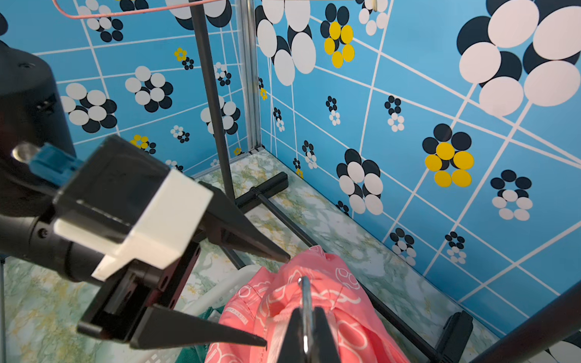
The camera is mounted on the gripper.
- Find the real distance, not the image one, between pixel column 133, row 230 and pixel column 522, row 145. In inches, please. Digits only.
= 20.0
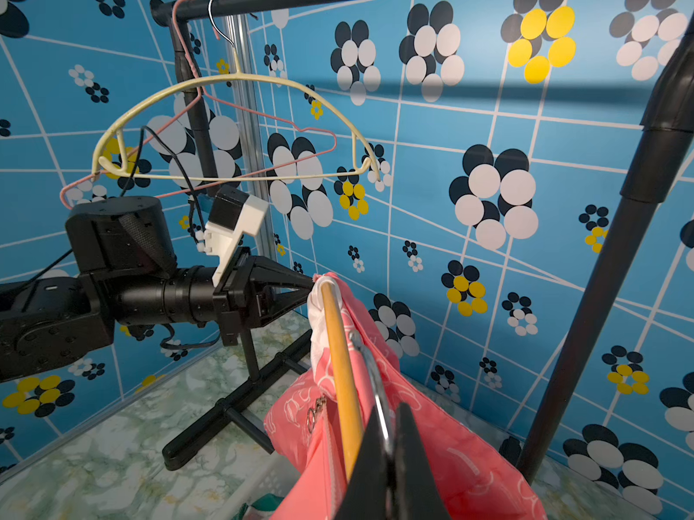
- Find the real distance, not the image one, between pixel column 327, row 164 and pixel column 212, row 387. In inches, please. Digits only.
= 22.6
